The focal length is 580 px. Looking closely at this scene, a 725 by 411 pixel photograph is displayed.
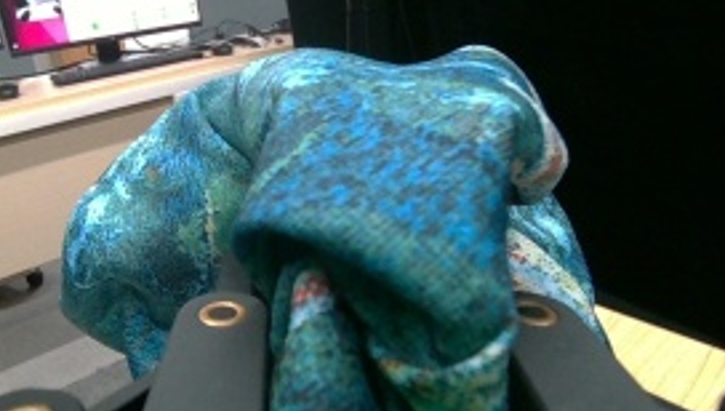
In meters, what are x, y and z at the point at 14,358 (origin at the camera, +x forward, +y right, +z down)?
(1.493, -0.966, 0.429)

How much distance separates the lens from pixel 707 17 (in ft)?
3.456

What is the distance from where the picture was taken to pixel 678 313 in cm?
131.0

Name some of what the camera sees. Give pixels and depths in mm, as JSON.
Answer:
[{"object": "cloth", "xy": [385, 230], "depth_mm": 68}]

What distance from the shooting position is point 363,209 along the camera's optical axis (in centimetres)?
6.9

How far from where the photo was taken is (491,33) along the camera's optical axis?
1358mm

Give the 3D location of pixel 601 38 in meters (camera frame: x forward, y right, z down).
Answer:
(1.191, 0.460, -0.328)

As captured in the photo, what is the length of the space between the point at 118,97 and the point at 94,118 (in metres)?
0.079

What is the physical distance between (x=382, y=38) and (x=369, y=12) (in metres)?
0.077

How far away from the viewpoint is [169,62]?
5.132 feet

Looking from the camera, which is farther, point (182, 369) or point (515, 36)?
point (515, 36)

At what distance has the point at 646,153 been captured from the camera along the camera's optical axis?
1.222 m

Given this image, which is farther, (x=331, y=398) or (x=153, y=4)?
(x=153, y=4)

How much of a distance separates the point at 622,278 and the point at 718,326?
0.621 ft

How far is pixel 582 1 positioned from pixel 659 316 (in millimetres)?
682

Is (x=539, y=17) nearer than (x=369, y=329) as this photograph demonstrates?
No

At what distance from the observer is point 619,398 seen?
0.066 m

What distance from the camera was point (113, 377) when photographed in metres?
1.422
